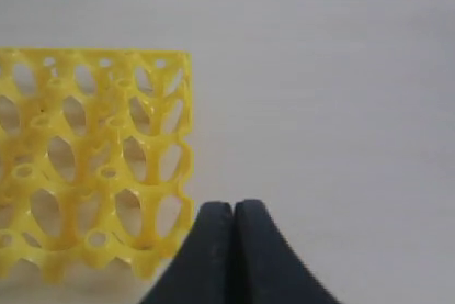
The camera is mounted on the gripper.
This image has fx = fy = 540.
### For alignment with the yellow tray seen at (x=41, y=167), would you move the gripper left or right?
left

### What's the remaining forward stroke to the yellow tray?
7.9 in

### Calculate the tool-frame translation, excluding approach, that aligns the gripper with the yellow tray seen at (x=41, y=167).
left by 4.5 in; down by 3.5 in

